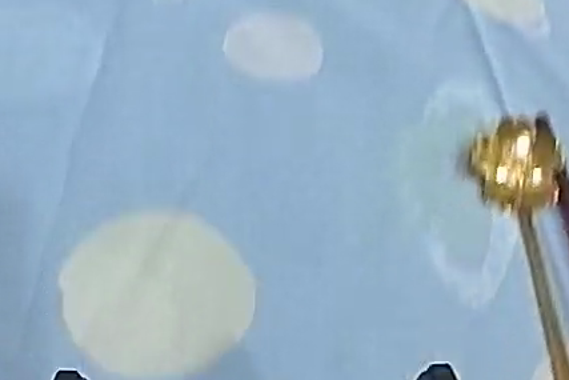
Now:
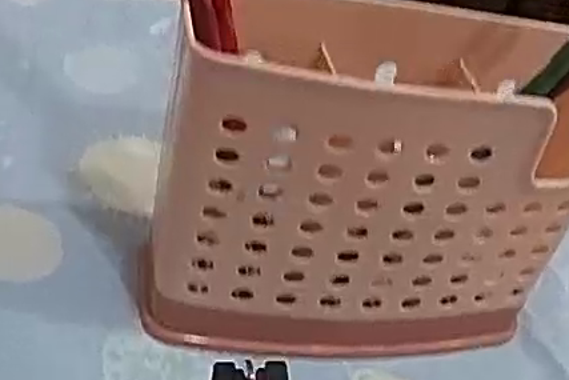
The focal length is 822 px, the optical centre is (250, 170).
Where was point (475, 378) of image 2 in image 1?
out of view
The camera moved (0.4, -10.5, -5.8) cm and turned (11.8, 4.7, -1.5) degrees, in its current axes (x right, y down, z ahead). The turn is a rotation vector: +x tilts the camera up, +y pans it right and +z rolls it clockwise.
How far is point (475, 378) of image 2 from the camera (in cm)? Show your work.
In image 1: out of view, so can't triangulate
Estimated depth ~ 36.5 cm
